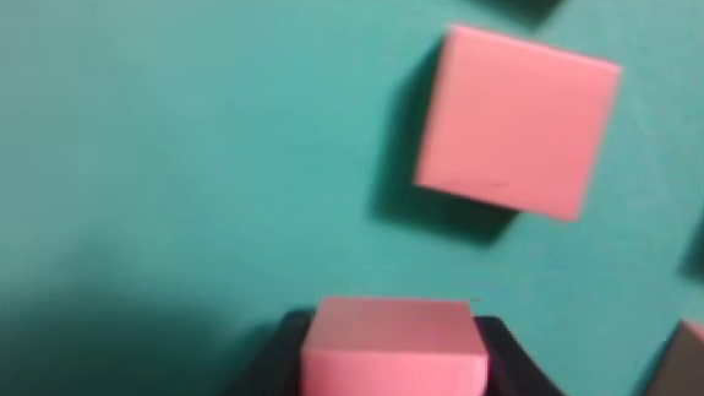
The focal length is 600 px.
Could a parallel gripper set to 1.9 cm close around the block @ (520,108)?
no
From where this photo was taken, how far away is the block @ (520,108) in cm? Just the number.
11.9
